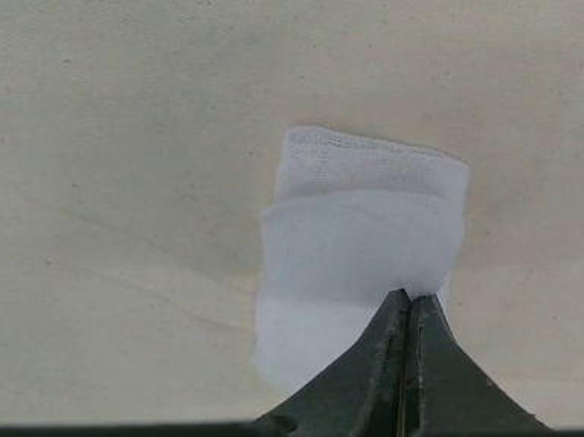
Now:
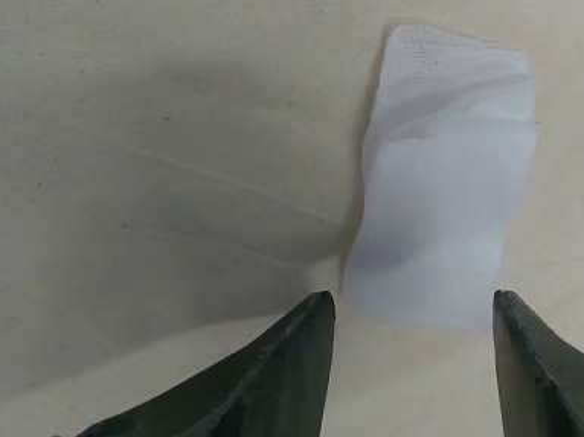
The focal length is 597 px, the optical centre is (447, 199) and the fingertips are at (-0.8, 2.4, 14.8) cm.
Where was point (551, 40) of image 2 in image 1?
[498, 151]
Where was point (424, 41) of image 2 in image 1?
[323, 142]
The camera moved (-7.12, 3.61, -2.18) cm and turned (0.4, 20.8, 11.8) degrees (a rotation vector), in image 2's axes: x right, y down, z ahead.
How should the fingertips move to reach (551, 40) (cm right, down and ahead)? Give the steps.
In image 1: (498, 151)
Lens distortion: small
With the camera's turn undone = (498, 151) rotated by (-0.4, -20.8, -11.8) degrees = (267, 167)
Parallax in x = 267 - 551 = -284 px
Pixels from centre = 267 - 447 = -180 px
Depth = (focal length · move right - pixels from centre · move ahead) / parallax = (597 · (-7.12) - (-180) · (-2.18)) / (-284) = (-4250.64 - 392.4) / (-284) = -4643.04 / (-284) = 16.3 cm
Right of the camera = (x - centre x) · depth / focal length = (551 - 447) · 16.3 / 597 = 2.8 cm
Down from the camera = (y - centre y) · depth / focal length = (40 - 199) · 16.3 / 597 = -4.3 cm
Offset = (right, down, depth) - fingertips = (2.8, -4.3, 16.3) - (-0.8, 2.4, 14.8) = (3.6, -6.7, 1.5) cm
Between the fingers? no
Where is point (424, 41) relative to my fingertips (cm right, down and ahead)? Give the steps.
In image 1: (323, 142)
Lens distortion: small
With the camera's turn undone = (323, 142) rotated by (-0.4, -20.8, -11.8) degrees = (57, 193)
Parallax in x = 57 - 424 = -367 px
Pixels from centre = 57 - 447 = -390 px
Depth = (focal length · move right - pixels from centre · move ahead) / parallax = (597 · (-7.12) - (-390) · (-2.18)) / (-367) = (-4250.64 - 850.2) / (-367) = -5100.84 / (-367) = 13.9 cm
Right of the camera = (x - centre x) · depth / focal length = (424 - 447) · 13.9 / 597 = -0.5 cm
Down from the camera = (y - centre y) · depth / focal length = (41 - 199) · 13.9 / 597 = -3.7 cm
Offset = (right, down, depth) - fingertips = (-0.5, -3.7, 13.9) - (-0.8, 2.4, 14.8) = (0.3, -6.1, -0.9) cm
Between the fingers? no
